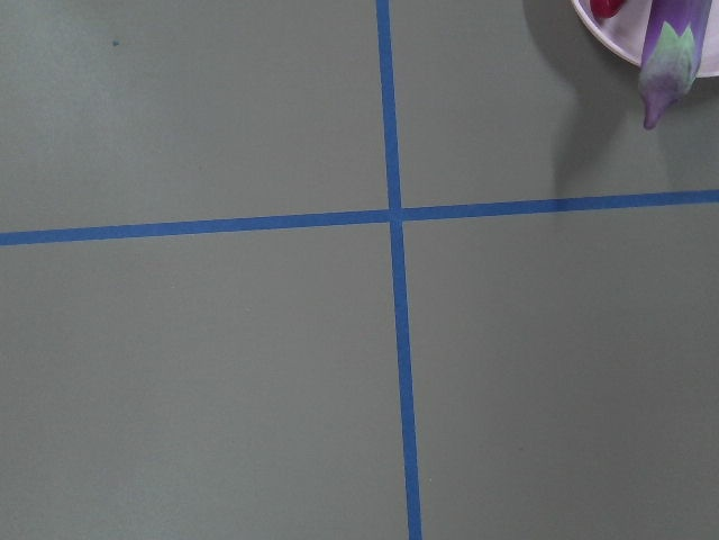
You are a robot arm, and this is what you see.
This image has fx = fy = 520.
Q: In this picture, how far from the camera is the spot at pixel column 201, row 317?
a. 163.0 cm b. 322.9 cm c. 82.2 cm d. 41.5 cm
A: d
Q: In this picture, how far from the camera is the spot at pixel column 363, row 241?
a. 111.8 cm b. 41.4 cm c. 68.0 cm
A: b
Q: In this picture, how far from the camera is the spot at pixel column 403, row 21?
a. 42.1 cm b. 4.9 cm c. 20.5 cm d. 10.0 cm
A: a
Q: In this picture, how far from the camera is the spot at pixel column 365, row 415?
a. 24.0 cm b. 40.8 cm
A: b
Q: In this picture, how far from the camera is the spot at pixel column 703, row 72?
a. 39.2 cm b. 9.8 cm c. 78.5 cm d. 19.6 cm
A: a
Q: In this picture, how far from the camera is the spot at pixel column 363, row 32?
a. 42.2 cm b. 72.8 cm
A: a
